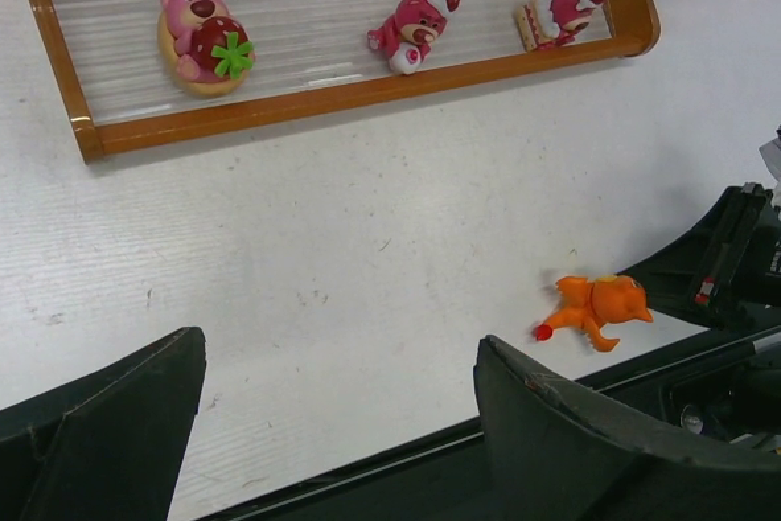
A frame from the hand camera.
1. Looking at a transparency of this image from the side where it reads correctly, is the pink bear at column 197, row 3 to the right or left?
left
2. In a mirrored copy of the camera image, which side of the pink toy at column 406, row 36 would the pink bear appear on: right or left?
right
